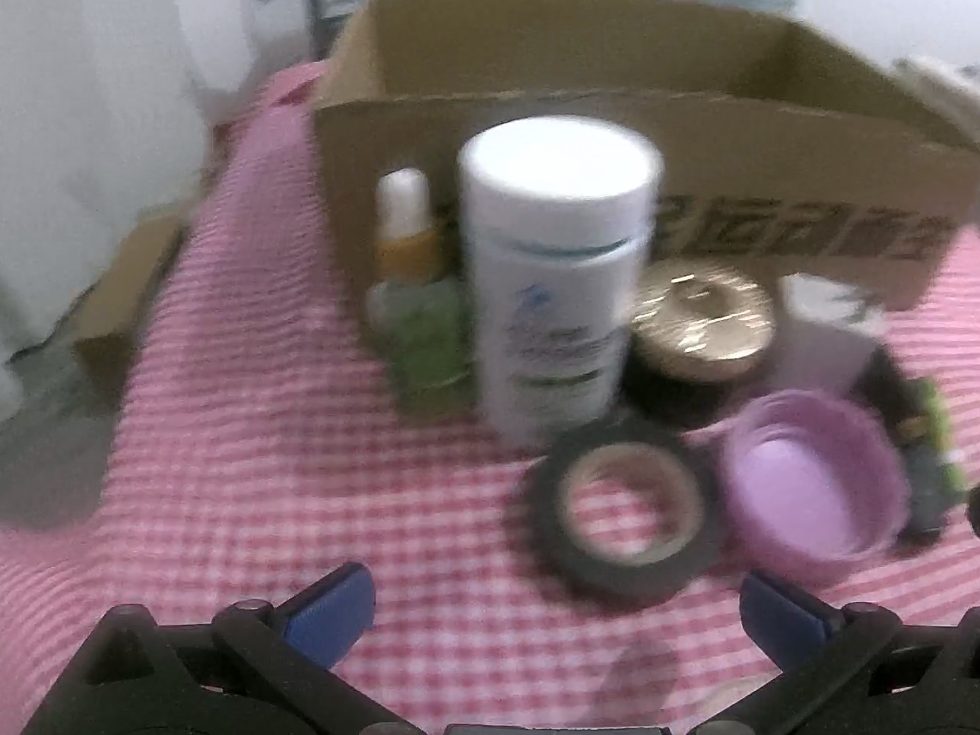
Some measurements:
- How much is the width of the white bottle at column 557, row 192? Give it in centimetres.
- The white bottle at column 557, row 192: about 4.6 cm.
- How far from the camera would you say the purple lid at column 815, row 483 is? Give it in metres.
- The depth is 0.199 m.
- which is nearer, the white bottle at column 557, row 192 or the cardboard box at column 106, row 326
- The white bottle is in front.
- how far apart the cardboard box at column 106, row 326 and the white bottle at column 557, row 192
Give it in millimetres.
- Straight line: 792 mm.
